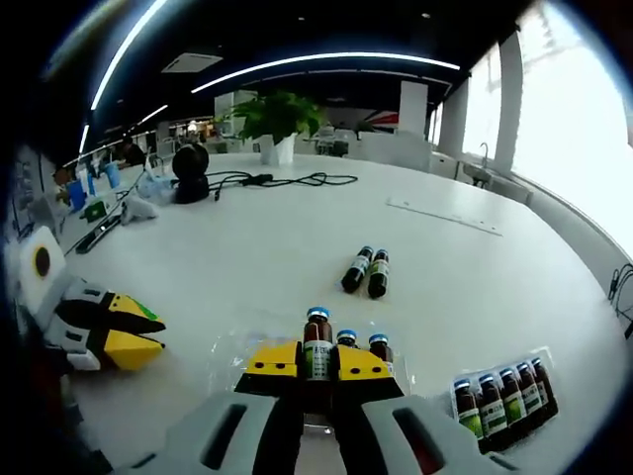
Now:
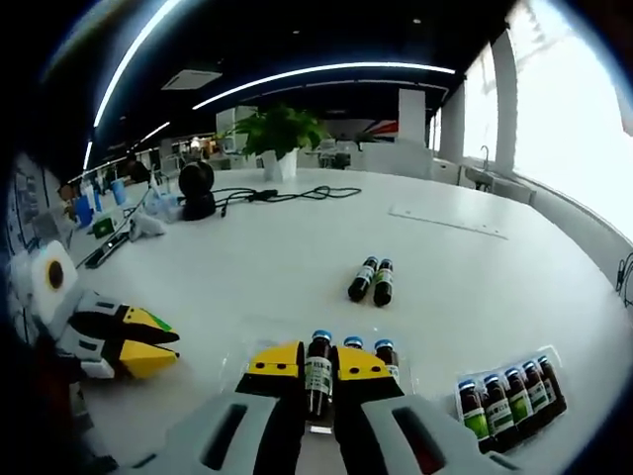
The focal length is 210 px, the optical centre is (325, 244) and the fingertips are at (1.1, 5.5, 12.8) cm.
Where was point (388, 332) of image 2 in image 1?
[383, 326]
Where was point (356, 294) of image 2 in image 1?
[350, 285]
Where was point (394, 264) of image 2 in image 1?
[389, 255]
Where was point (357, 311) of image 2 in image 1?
[351, 302]
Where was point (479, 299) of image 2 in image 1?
[474, 295]
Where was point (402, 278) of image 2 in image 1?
[396, 270]
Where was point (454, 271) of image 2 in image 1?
[450, 266]
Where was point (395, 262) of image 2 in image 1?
[390, 253]
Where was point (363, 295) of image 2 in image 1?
[357, 286]
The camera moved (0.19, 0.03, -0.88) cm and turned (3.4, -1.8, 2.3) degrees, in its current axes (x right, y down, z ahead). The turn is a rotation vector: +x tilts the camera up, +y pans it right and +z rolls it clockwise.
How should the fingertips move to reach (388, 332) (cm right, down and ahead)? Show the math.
In image 1: (383, 326)
Lens distortion: small
Without the rotation = (383, 326) rotated by (-3.4, 1.8, -2.3) degrees = (395, 339)
Parallax in x = 395 - 388 = 7 px, too small to triangulate
Estimated depth ≈ 17.6 cm
Right of the camera ≈ 5.8 cm
Down from the camera ≈ 8.1 cm
From the fingertips = (right, down, depth) - fingertips = (5.8, 8.1, 17.6) - (1.1, 5.5, 12.8) = (4.7, 2.6, 4.8) cm
Between the fingers? no
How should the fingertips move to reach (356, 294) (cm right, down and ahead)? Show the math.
In image 1: (350, 285)
Lens distortion: small
Without the rotation = (350, 285) rotated by (-3.4, 1.8, -2.3) degrees = (359, 297)
Parallax in x = 359 - 356 = 3 px, too small to triangulate
Estimated depth ≈ 21.1 cm
Right of the camera ≈ 3.2 cm
Down from the camera ≈ 5.2 cm
From the fingertips = (right, down, depth) - fingertips = (3.2, 5.2, 21.1) - (1.1, 5.5, 12.8) = (2.1, -0.3, 8.3) cm
Between the fingers? no
